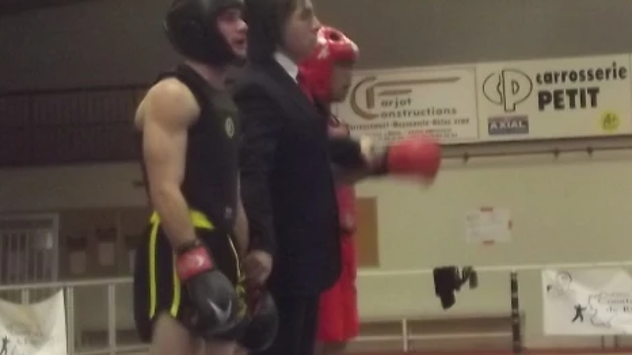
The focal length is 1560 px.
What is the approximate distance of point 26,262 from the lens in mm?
20968

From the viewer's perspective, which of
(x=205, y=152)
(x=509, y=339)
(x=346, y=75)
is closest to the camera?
(x=205, y=152)

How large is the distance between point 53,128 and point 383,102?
4690 mm

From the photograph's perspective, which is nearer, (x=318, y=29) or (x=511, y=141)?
(x=318, y=29)

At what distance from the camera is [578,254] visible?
20.9 metres

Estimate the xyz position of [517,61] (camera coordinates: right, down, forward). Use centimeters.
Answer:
(272, -157, 2103)

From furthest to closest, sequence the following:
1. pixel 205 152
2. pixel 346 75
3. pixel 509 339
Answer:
1. pixel 509 339
2. pixel 346 75
3. pixel 205 152

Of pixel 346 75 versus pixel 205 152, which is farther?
pixel 346 75

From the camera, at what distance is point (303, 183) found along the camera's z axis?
474 centimetres

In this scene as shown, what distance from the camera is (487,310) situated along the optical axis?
20.7 meters

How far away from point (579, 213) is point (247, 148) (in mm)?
16667

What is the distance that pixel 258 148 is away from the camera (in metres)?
4.65

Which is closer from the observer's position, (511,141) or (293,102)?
(293,102)

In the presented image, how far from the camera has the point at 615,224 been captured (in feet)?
68.1

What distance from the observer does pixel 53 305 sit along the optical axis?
15.8 metres

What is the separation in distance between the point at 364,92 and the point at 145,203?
3410 millimetres

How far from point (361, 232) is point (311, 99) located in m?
16.3

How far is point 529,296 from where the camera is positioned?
20818 millimetres

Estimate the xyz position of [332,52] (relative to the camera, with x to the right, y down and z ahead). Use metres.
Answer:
(0.06, -0.44, 5.48)

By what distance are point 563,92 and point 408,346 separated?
3.98 meters

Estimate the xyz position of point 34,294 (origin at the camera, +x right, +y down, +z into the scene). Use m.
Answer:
(-2.91, 1.21, 16.15)

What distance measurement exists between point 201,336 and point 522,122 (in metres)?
17.0

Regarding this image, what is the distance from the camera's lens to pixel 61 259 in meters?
21.9
